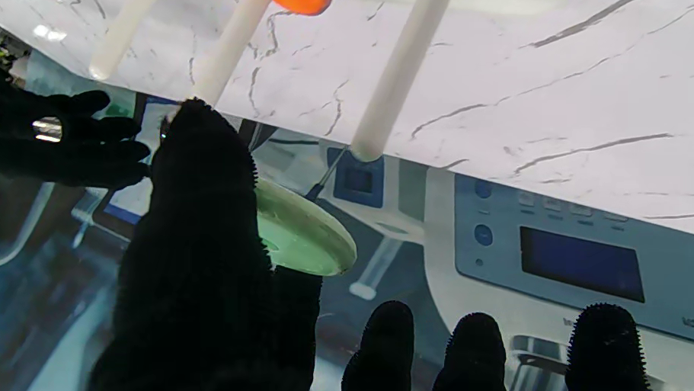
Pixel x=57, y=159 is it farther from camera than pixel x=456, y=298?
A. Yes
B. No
B
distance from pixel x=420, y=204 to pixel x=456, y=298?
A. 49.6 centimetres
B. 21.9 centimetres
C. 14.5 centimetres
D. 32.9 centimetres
C
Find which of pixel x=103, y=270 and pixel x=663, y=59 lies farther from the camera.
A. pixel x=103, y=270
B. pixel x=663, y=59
A
